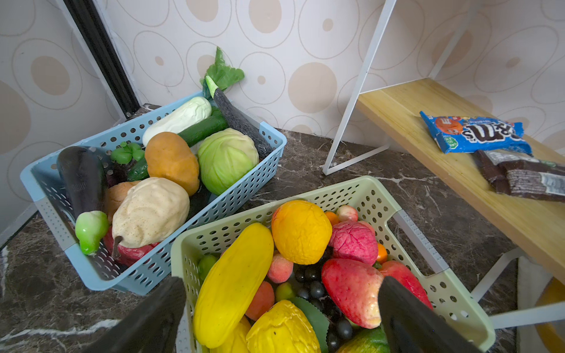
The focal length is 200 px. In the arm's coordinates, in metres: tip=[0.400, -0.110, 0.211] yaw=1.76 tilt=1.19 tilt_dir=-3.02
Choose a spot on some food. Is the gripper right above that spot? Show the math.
Food: at (301, 226)
Spot straight below the gripper: (259, 326)
Gap right in the picture: about 0.039 m
Gap up in the picture: about 0.082 m
Picture right, in the arm's axes = (cos(yaw), sin(yaw)) = (cos(1.76), sin(1.76)) = (-0.188, 0.982)
Picture up, in the arm's axes = (-sin(yaw), cos(yaw)) = (-0.982, -0.188)
Move = gap right * picture right + gap up * picture up = 0.039 * (-0.188, 0.982) + 0.082 * (-0.982, -0.188) = (-0.088, 0.023) m
New position = tip + move = (0.400, -0.110) + (-0.088, 0.023) = (0.312, -0.087) m
Distance to move = sqrt((-0.088)^2 + 0.023^2) = 0.091 m
Lined up (within 0.02 m)? 0.091 >= 0.02, so no
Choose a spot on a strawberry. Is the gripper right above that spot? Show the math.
Strawberry: at (393, 269)
Spot straight below the gripper: (259, 326)
Gap right in the picture: about 0.175 m
Gap up in the picture: about 0.060 m
Picture right, in the arm's axes = (cos(yaw), sin(yaw)) = (cos(1.76), sin(1.76)) = (-0.188, 0.982)
Picture up, in the arm's axes = (-sin(yaw), cos(yaw)) = (-0.982, -0.188)
Move = gap right * picture right + gap up * picture up = 0.175 * (-0.188, 0.982) + 0.060 * (-0.982, -0.188) = (-0.092, 0.161) m
New position = tip + move = (0.400, -0.110) + (-0.092, 0.161) = (0.308, 0.051) m
Distance to move = sqrt((-0.092)^2 + 0.161^2) = 0.185 m
Lined up (within 0.02 m)? 0.185 >= 0.02, so no
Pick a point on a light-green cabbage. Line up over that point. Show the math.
Light-green cabbage: at (228, 156)
Spot straight below the gripper: (259, 326)
Gap right in the picture: about -0.055 m
Gap up in the picture: about 0.177 m
Picture right, in the arm's axes = (cos(yaw), sin(yaw)) = (cos(1.76), sin(1.76)) = (-0.188, 0.982)
Picture up, in the arm's axes = (-sin(yaw), cos(yaw)) = (-0.982, -0.188)
Move = gap right * picture right + gap up * picture up = -0.055 * (-0.188, 0.982) + 0.177 * (-0.982, -0.188) = (-0.163, -0.087) m
New position = tip + move = (0.400, -0.110) + (-0.163, -0.087) = (0.237, -0.197) m
Distance to move = sqrt((-0.163)^2 + (-0.087)^2) = 0.185 m
Lined up before the move (within 0.02 m)? 0.185 >= 0.02, so no
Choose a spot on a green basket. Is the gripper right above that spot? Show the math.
Green basket: at (362, 193)
Spot straight below the gripper: (259, 326)
Gap right in the picture: about 0.161 m
Gap up in the picture: about 0.170 m
Picture right, in the arm's axes = (cos(yaw), sin(yaw)) = (cos(1.76), sin(1.76)) = (-0.188, 0.982)
Picture up, in the arm's axes = (-sin(yaw), cos(yaw)) = (-0.982, -0.188)
Move = gap right * picture right + gap up * picture up = 0.161 * (-0.188, 0.982) + 0.170 * (-0.982, -0.188) = (-0.197, 0.126) m
New position = tip + move = (0.400, -0.110) + (-0.197, 0.126) = (0.203, 0.016) m
Distance to move = sqrt((-0.197)^2 + 0.126^2) = 0.234 m
Lined up (within 0.02 m)? 0.234 >= 0.02, so no
